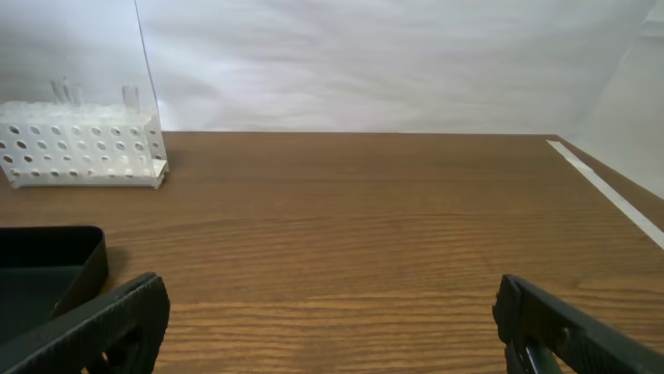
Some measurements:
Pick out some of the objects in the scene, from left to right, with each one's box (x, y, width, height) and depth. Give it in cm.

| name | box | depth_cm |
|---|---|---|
| black plastic bin | [0, 226, 108, 118] | 31.9 |
| white test tube rack | [0, 80, 168, 108] | 41.1 |
| clear test tube | [51, 80, 16, 24] | 54.0 |
| clear test tube | [70, 83, 14, 24] | 55.0 |

